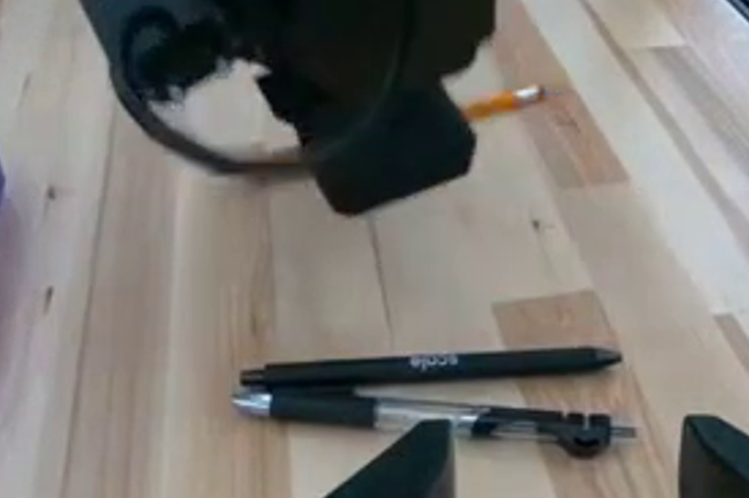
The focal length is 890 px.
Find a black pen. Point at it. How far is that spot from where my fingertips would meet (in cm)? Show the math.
Where the fingertips would meet: at (578, 460), depth ≈ 11.0 cm
Black pen: at (584, 431), depth ≈ 31.3 cm
Forward = object depth - fingertip depth = 31.3 - 11.0 = 20.3 cm
Right of the fingertips ≈ 2.1 cm
Down from the fingertips ≈ 2.5 cm
Distance = √(forward² + right² + down²) = √(20.3² + 2.1² + 2.5²) = 20.6 cm
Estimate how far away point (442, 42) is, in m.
0.262
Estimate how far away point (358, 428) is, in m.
0.322
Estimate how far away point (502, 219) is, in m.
0.419
